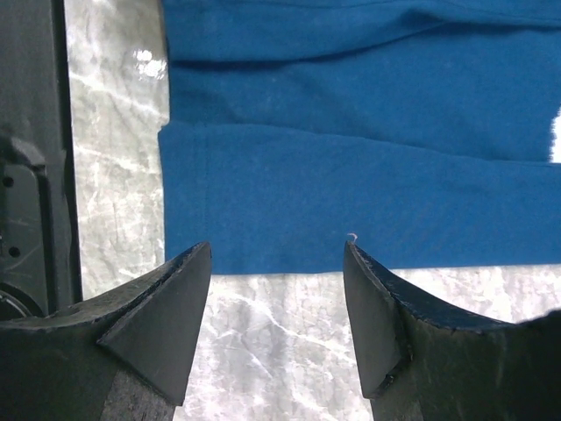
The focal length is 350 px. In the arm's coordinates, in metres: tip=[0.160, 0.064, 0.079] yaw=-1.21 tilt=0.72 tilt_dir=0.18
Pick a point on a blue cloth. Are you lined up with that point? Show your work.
Blue cloth: pixel (387, 122)
Where the gripper would land, going straight down: (262, 218)
Offset right in the picture ≈ 0.081 m
Offset up in the picture ≈ 0.060 m
Picture right, in the arm's axes = (cos(yaw), sin(yaw)) = (cos(-1.21), sin(-1.21)) = (0.353, -0.936)
Picture up, in the arm's axes = (-sin(yaw), cos(yaw)) = (0.936, 0.353)
Move = offset right · picture right + offset up · picture up = 0.081 · (0.353, -0.936) + 0.060 · (0.936, 0.353) = (0.085, -0.055) m
Goal = tip + move = (0.160, 0.064) + (0.085, -0.055) = (0.245, 0.009) m
Distance to move = √(0.085² + (-0.055)²) = 0.101 m
Lined up (within 0.02 m)? 0.101 ≥ 0.02, so no
